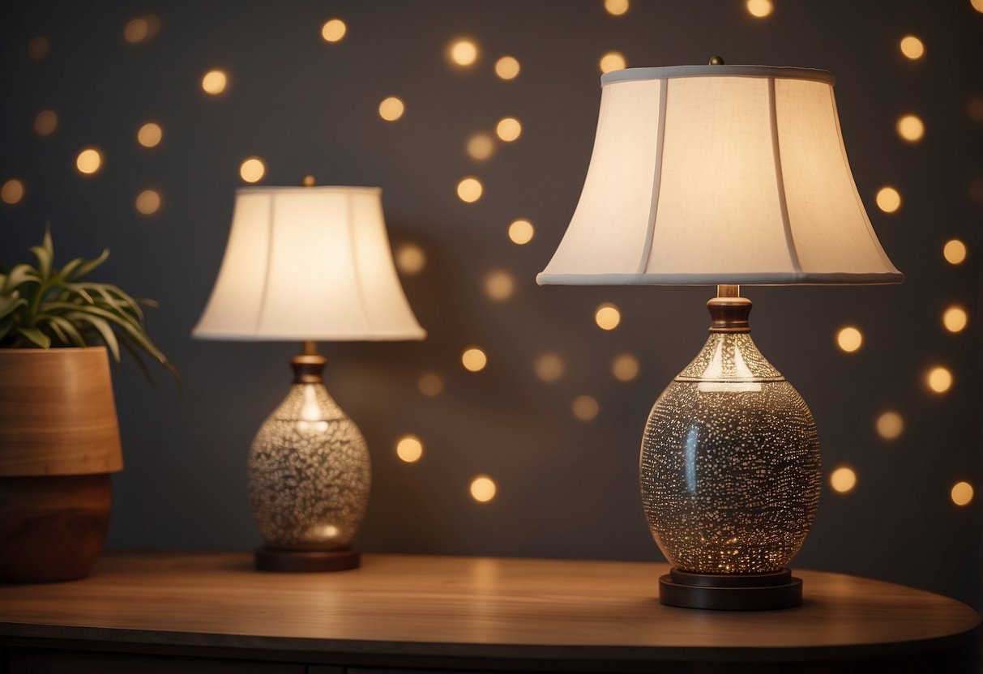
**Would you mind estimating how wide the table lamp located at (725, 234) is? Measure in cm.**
roughly 36.3 cm

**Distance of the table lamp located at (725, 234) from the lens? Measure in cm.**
Roughly 176.1 cm.

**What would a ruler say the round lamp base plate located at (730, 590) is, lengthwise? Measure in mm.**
It's 149 mm long.

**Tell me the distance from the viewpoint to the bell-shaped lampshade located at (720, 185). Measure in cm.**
178.0 cm.

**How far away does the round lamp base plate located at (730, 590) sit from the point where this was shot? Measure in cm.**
Around 185.9 cm.

